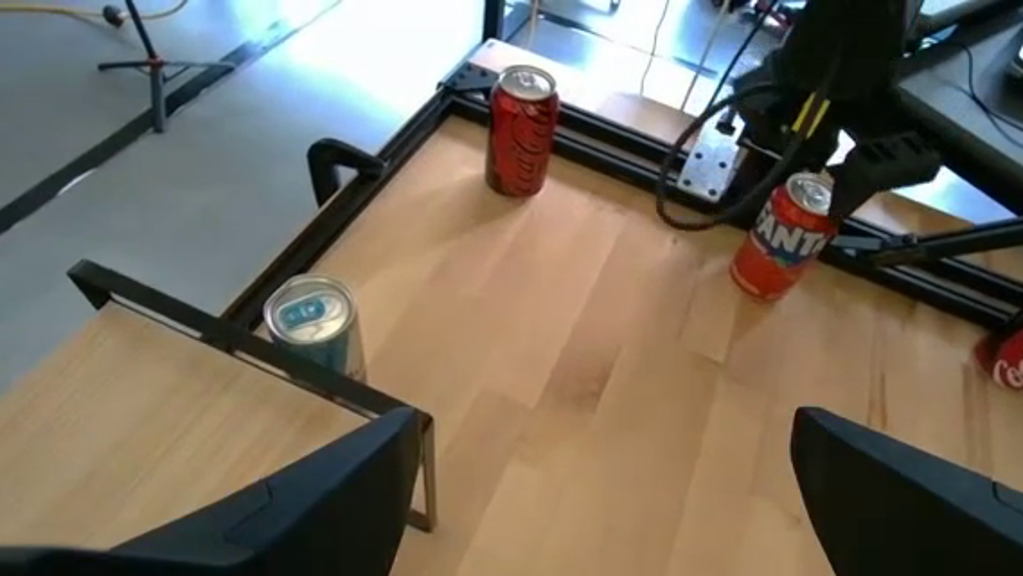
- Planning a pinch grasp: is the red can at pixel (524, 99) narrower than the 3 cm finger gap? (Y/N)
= N.
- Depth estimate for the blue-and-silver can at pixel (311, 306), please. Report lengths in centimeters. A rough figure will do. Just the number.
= 35
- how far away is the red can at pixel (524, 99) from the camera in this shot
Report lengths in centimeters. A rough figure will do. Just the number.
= 53
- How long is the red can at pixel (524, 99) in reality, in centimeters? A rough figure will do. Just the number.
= 13
